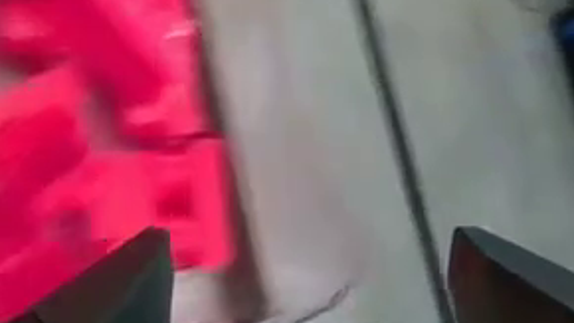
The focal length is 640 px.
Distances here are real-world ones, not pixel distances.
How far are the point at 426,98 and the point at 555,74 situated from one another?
0.783 meters

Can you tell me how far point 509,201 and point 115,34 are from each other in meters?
1.878

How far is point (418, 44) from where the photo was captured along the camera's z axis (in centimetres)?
187.3

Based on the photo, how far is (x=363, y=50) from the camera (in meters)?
1.711

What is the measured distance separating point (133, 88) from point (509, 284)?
0.215 metres

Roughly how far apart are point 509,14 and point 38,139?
7.350 ft

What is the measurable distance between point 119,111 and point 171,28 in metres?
0.044

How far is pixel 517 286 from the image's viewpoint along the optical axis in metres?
0.086

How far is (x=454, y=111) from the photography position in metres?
1.907

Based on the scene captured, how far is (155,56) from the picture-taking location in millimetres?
274

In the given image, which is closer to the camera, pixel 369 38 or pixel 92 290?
pixel 92 290

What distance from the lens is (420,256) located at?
166.3cm

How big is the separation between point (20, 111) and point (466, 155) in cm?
175.5

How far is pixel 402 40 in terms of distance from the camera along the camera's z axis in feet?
6.003

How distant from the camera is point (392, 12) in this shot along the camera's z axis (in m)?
1.833

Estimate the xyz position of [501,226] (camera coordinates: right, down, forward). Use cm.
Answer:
(62.7, 19.1, 192.4)

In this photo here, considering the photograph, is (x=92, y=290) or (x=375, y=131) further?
(x=375, y=131)

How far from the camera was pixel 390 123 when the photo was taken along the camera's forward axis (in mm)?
1711

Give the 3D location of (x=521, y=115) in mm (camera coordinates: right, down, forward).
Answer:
(764, -150, 2144)

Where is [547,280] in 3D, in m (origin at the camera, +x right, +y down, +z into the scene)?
(0.033, 0.015, 0.084)
